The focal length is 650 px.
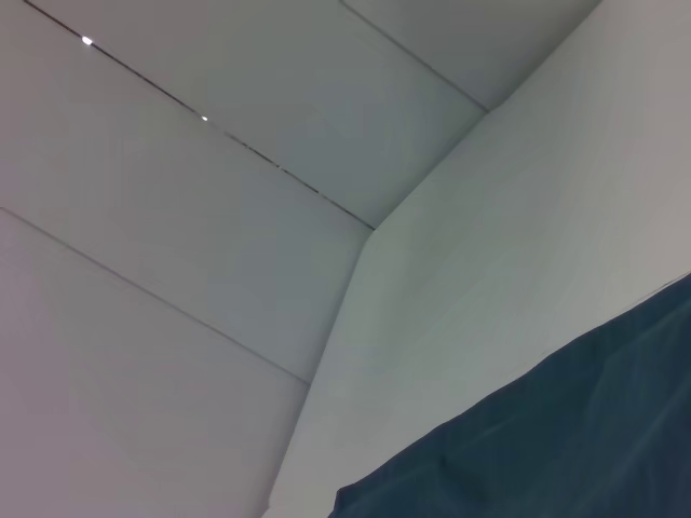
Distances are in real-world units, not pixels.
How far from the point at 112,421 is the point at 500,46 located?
774mm

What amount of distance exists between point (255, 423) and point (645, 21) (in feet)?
2.475

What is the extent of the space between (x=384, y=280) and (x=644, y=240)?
1.917 ft

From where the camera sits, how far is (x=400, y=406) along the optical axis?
28.00 inches

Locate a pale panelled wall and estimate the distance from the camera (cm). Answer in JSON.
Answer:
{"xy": [193, 216], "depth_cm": 114.4}

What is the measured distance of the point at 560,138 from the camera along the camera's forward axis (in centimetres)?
73.6

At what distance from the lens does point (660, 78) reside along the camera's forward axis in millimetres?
609

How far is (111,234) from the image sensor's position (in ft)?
3.471

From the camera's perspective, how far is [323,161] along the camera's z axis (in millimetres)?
1238

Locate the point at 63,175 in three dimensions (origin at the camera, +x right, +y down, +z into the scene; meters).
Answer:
(-0.468, -0.140, 1.068)

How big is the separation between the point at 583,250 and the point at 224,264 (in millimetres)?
709

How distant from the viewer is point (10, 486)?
825 mm

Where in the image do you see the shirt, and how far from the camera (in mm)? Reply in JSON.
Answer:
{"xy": [563, 441], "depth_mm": 438}

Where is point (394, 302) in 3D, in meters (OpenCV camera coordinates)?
(0.061, 0.059, 0.936)

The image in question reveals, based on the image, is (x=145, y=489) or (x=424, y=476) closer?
(x=424, y=476)

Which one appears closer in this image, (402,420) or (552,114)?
(402,420)

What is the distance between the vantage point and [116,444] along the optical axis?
0.908 m

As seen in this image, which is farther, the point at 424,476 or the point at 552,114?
the point at 552,114

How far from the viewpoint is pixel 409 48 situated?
3.337 ft
